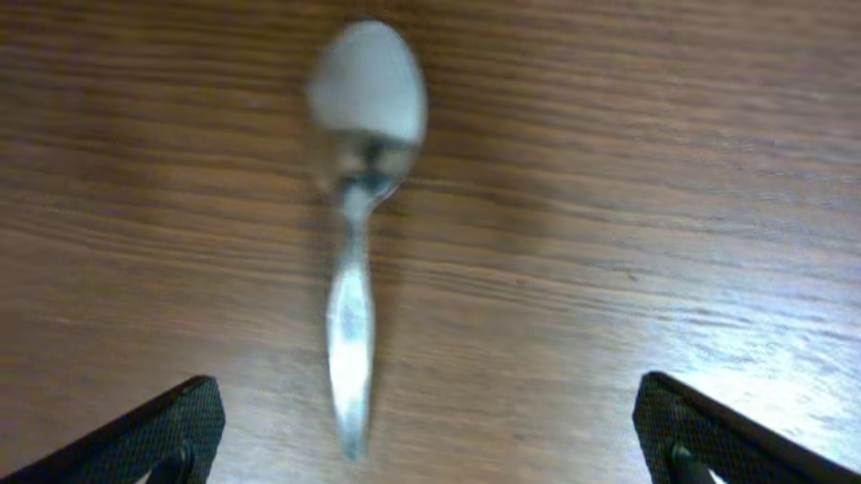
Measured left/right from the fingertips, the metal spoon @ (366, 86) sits 15 mm left.
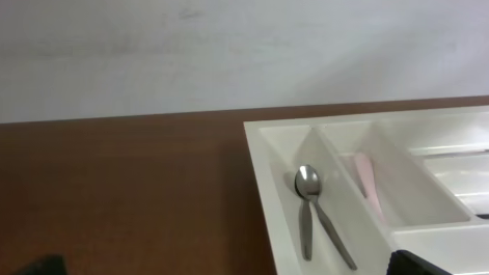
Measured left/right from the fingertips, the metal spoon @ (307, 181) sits 90 mm right.
